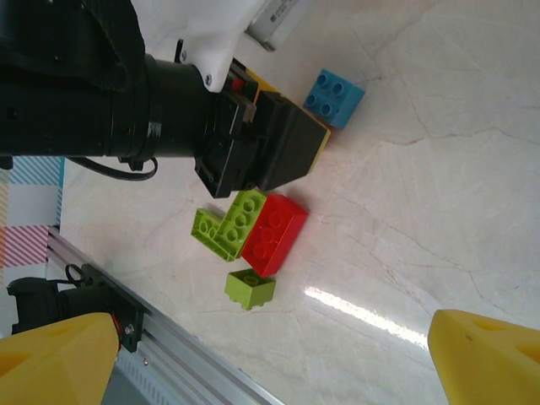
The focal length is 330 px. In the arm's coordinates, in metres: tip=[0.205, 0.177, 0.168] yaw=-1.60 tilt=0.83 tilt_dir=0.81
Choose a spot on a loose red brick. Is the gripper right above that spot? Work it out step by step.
Loose red brick: at (275, 234)
Spot straight below the gripper: (426, 266)
Offset right in the image ≈ -0.110 m
Offset up in the image ≈ 0.020 m
Image right, in the arm's axes = (cos(yaw), sin(yaw)) = (cos(-1.60), sin(-1.60)) = (-0.029, -1.000)
Image up, in the arm's axes = (-sin(yaw), cos(yaw)) = (1.000, -0.029)
Move = offset right × image right + offset up × image up = -0.110 × (-0.029, -1.000) + 0.020 × (1.000, -0.029) = (0.023, 0.109) m
New position = tip + move = (0.205, 0.177) + (0.023, 0.109) = (0.228, 0.286) m
Length of the move = √(0.023² + 0.109²) = 0.111 m
Lined up (within 0.02 m)? 0.111 ≥ 0.02, so no
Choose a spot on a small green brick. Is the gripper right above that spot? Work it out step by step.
Small green brick: at (251, 288)
Spot straight below the gripper: (426, 266)
Offset right in the image ≈ -0.130 m
Offset up in the image ≈ -0.026 m
Image right, in the arm's axes = (cos(yaw), sin(yaw)) = (cos(-1.60), sin(-1.60)) = (-0.029, -1.000)
Image up, in the arm's axes = (-sin(yaw), cos(yaw)) = (1.000, -0.029)
Move = offset right × image right + offset up × image up = -0.130 × (-0.029, -1.000) + (-0.026) × (1.000, -0.029) = (-0.022, 0.131) m
New position = tip + move = (0.205, 0.177) + (-0.022, 0.131) = (0.183, 0.308) m
Length of the move = √((-0.022)² + 0.131²) = 0.133 m
Lined up (within 0.02 m)? 0.133 ≥ 0.02, so no
